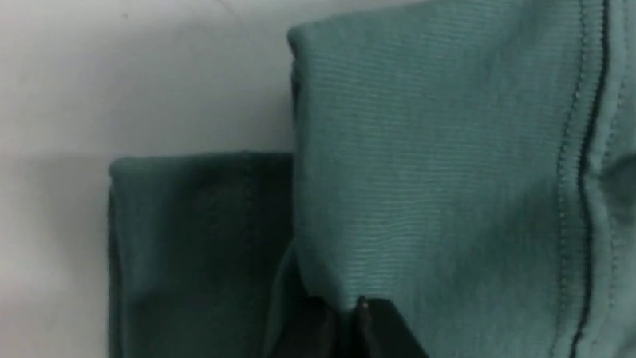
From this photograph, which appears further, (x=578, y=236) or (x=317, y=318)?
(x=578, y=236)

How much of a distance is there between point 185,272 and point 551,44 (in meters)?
0.079

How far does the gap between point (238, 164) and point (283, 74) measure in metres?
0.021

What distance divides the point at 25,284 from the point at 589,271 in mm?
102

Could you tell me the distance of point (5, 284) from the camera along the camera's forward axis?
0.413ft

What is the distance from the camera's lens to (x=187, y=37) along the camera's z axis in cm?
13.4

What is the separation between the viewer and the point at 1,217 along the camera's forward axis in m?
0.126

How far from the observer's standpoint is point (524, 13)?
133 mm

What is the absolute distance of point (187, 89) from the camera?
0.134m

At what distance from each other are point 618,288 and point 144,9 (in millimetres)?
102

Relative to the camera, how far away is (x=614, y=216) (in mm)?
136

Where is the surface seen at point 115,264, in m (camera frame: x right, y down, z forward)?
(-0.036, 0.015, 0.130)

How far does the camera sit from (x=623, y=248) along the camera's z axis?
13.4 cm

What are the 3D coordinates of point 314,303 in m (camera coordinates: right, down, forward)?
(0.000, 0.019, 0.111)

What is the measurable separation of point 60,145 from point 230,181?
0.031 metres

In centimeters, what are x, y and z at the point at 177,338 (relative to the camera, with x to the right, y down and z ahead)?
(-2.5, 2.8, 12.7)

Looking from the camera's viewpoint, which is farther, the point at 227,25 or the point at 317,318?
the point at 227,25

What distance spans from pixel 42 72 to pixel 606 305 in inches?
4.39

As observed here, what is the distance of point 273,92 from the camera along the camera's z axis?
0.447ft

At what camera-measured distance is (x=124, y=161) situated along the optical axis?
0.422 ft
